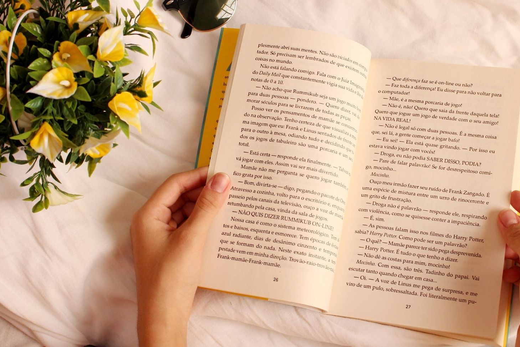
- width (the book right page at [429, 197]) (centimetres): 12.0
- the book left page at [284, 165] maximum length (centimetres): 20.1
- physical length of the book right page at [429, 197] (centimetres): 20.3
